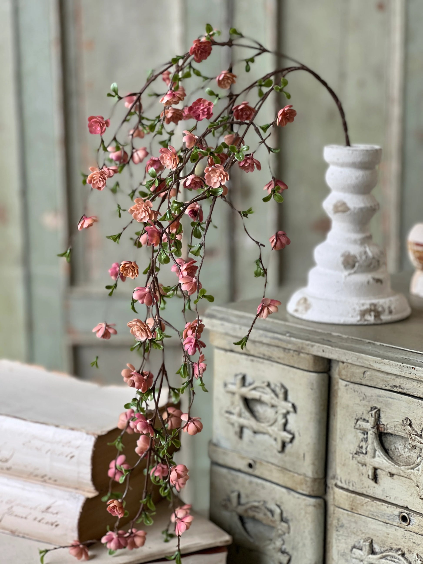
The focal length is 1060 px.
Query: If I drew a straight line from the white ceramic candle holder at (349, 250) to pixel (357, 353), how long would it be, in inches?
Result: About 5.6 inches.
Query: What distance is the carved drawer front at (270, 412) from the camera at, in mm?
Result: About 1197 millimetres.
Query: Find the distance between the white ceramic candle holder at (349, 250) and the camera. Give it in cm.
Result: About 119.1 centimetres.
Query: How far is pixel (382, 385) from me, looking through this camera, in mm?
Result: About 1089 millimetres.
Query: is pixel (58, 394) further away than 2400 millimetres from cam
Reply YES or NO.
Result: NO.
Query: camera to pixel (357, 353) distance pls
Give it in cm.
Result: About 109.9 centimetres.
